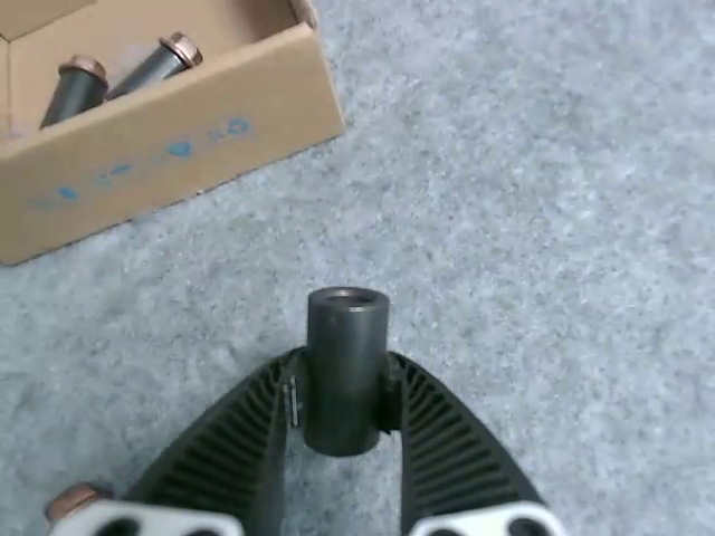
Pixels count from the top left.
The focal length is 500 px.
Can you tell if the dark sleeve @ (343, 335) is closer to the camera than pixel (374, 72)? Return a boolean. True
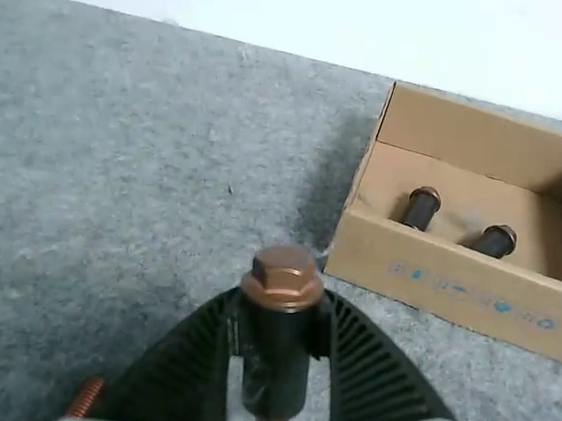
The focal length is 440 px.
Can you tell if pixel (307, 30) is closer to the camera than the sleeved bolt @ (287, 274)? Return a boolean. False
